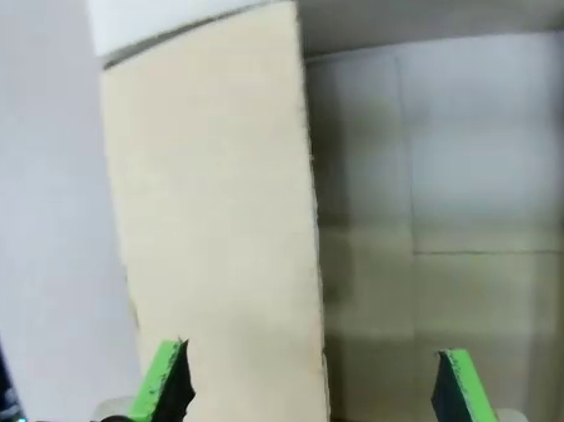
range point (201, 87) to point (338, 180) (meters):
0.12
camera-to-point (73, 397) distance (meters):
0.45
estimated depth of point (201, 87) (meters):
0.17
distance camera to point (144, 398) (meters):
0.11
